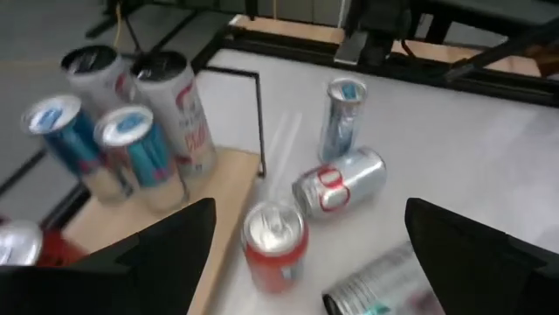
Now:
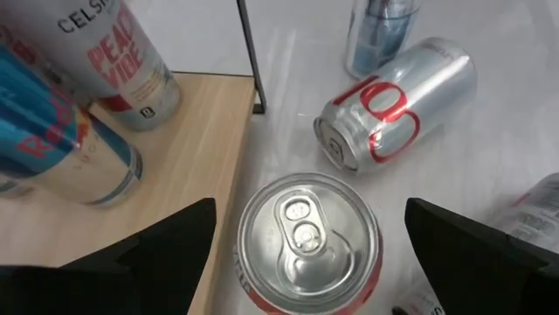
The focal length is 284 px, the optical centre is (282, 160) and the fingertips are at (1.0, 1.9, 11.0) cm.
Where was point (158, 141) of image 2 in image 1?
[200, 184]
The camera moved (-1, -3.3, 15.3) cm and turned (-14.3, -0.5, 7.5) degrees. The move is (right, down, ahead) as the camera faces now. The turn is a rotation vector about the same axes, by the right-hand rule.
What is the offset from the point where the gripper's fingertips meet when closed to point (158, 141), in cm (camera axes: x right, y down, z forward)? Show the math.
Match in image 1: (200, 184)
Lens distortion: small
Without the rotation = (200, 184) rotated by (14.3, 0.5, -7.5) degrees = (201, 123)
Shift in x = 201 - 158 = 43 px
Pixels from centre = 201 - 282 = -81 px
Depth = (focal length * move right - pixels from centre * move ahead) / shift = (284 * (-1) - (-81) * 15.3) / 43 = (-284 - (-1239.3)) / 43 = 955.3 / 43 = 22.2 cm
Right of the camera = (x - centre x) * depth / focal length = (158 - 282) * 22.2 / 284 = -9.7 cm
Down from the camera = (y - centre y) * depth / focal length = (141 - 160) * 22.2 / 284 = -1.5 cm
From the fingertips = (right, down, depth) - fingertips = (-9.7, -1.5, 22.2) - (1.0, 1.9, 11.0) = (-10.7, -3.4, 11.2) cm
Between the fingers? no
